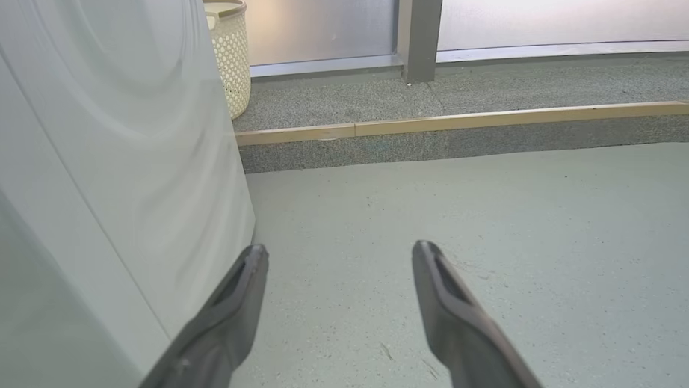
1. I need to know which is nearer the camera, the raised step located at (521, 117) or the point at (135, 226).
The point at (135, 226).
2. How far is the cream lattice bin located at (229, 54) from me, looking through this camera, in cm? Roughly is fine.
87cm.
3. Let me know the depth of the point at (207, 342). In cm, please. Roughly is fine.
7cm.
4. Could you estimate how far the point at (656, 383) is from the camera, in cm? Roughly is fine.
52cm.
